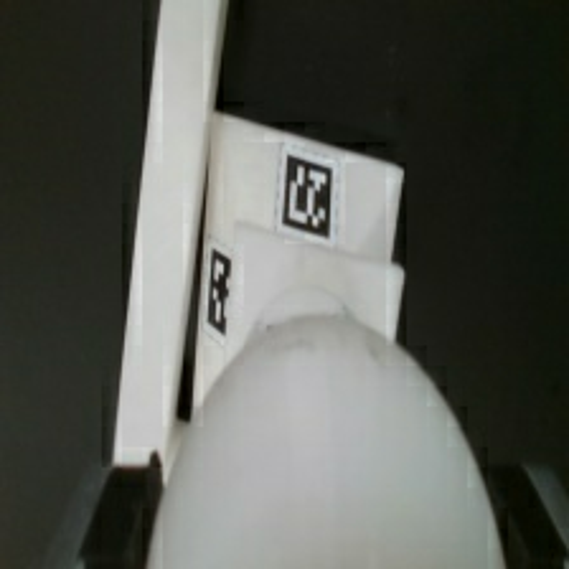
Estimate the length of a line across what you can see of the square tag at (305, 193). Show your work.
Real size ≈ 2.6 cm
Opposite edges: (277, 192), (336, 195)
Size in pixels = √((336 − 277)² + (195 − 192)²) = 59 px
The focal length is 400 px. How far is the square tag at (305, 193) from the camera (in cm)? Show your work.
Depth = focal length × real size ÷ size in pixels = 400 × 2.6 ÷ 59 = 17.6 cm
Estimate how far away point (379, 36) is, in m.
0.18
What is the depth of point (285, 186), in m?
0.17
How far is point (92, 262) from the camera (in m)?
0.18
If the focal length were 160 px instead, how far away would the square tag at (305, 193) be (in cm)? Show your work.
Depth = focal length × real size ÷ size in pixels = 160 × 2.6 ÷ 59 = 7.1 cm
